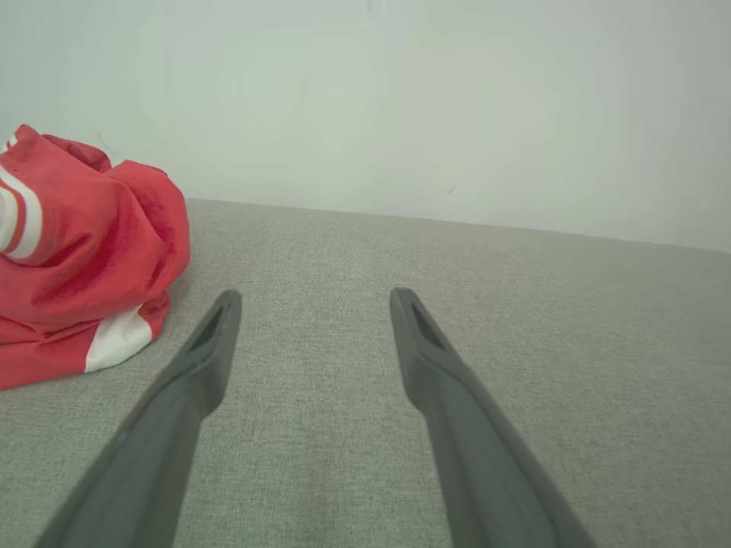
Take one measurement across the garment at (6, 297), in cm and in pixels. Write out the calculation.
True size ~ 13.9 cm
Edge pixels: (6, 388), (7, 143)
Size in pixels = sqrt((7 - 6)**2 + (388 - 143)**2) = 245 px
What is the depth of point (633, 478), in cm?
19.4
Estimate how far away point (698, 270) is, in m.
0.415
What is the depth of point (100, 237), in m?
0.193
